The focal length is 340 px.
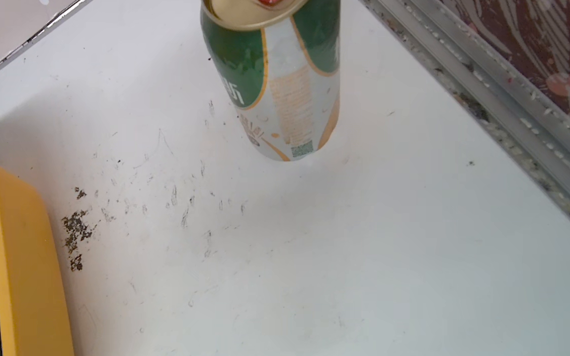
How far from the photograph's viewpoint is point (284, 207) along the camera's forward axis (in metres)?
0.24

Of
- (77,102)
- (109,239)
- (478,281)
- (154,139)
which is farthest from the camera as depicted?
(77,102)

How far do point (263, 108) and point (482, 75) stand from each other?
0.20 meters

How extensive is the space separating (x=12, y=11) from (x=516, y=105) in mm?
479

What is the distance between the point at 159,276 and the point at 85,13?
0.899 ft

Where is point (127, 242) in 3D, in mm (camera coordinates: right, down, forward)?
(-121, 46, 242)

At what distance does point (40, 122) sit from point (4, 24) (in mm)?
141

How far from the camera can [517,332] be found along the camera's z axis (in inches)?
7.74

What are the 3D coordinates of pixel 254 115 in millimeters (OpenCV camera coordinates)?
(-18, -31, 192)

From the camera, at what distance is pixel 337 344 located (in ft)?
0.66

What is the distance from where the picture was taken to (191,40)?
30.4 cm

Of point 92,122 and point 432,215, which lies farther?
point 92,122

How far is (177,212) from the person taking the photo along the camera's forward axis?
24.6 cm

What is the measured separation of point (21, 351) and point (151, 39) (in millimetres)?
258

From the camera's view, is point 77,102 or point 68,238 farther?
point 77,102

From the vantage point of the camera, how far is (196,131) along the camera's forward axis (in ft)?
0.88

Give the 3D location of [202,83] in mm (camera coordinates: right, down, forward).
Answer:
(-71, -72, 285)

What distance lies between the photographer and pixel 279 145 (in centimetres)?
21.9

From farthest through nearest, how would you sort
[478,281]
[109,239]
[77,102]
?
[77,102] > [109,239] > [478,281]

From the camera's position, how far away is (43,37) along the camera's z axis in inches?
13.82

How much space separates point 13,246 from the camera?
0.600ft

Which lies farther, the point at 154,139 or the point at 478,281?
the point at 154,139

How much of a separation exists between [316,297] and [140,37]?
0.876 feet
